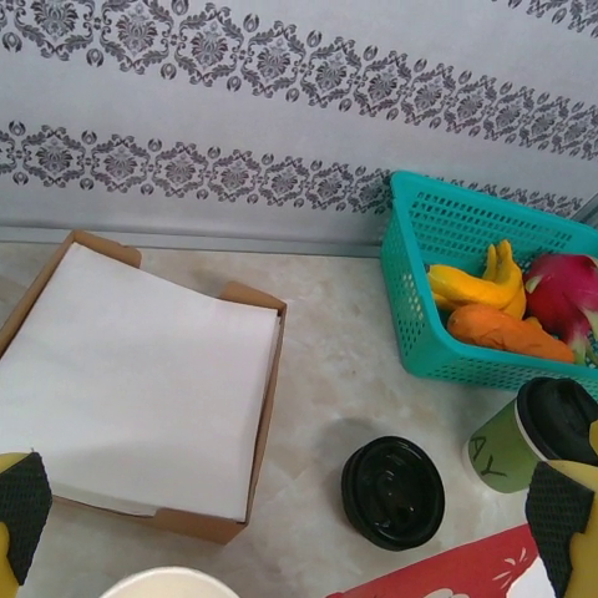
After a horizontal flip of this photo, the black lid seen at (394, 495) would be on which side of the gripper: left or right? left
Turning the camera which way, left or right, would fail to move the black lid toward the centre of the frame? left
